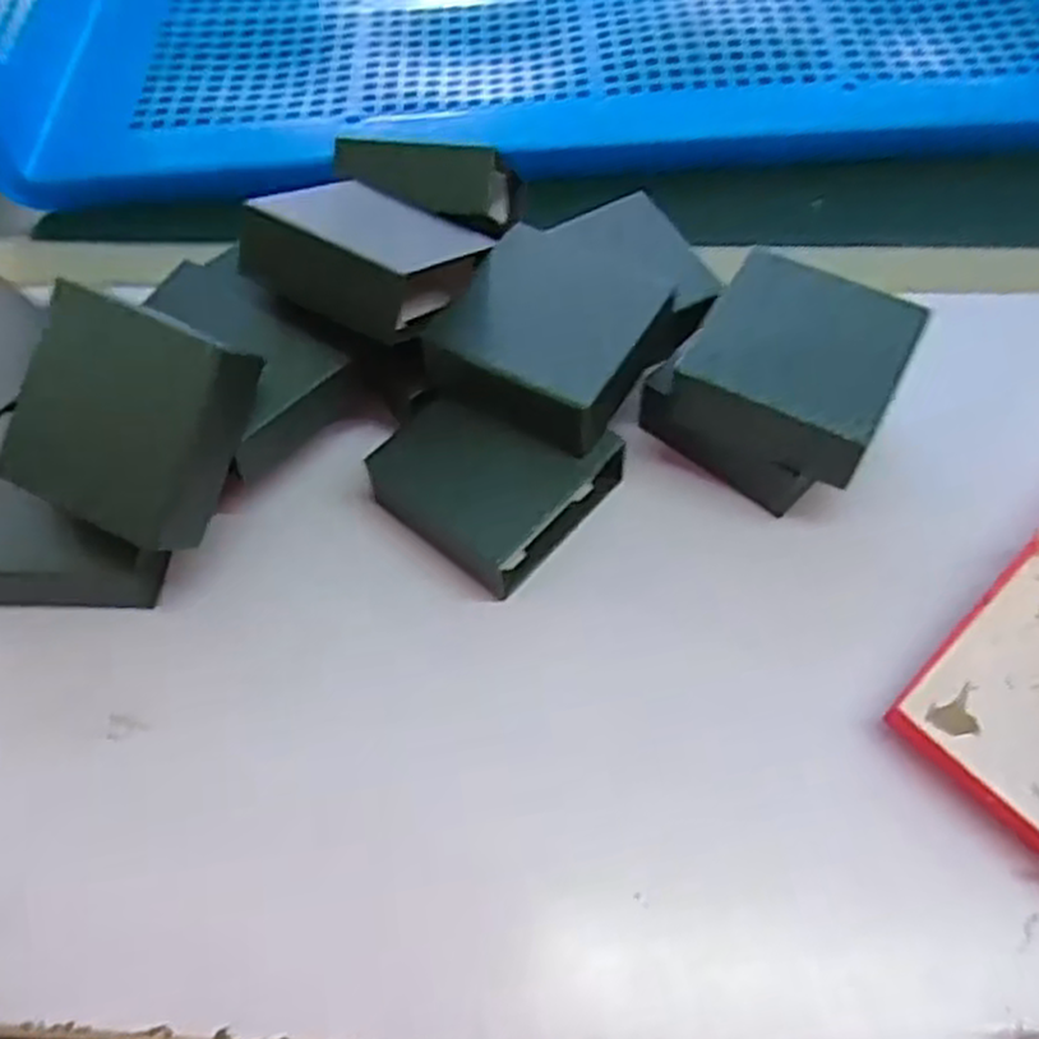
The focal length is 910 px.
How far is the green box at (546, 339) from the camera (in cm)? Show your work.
Edge pixels: (429, 323), (617, 411)
True size ≈ 10.1 cm
Size in pixels = √((617 - 429)² + (411 - 323)²) = 208 px
Distance = focal length × true size / size in pixels = 910 × 10.1 / 208 = 44.2 cm
